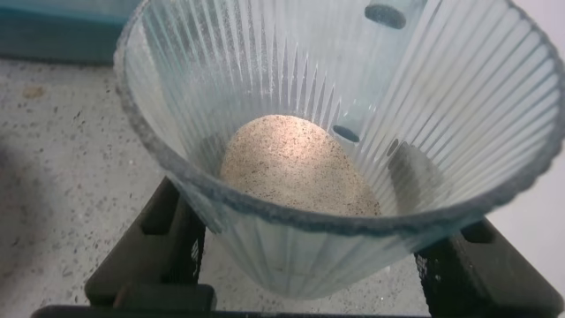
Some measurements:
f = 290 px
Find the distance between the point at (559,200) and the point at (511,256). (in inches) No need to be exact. 14 inches or so.
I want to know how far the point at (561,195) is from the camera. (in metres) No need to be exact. Looks like 0.32 metres.
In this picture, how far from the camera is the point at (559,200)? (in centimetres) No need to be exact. Its depth is about 33 centimetres.
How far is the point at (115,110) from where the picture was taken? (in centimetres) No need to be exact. Somewhere near 22 centimetres.
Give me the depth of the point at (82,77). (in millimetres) Maybe 212 millimetres.
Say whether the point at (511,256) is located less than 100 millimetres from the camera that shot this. Yes.
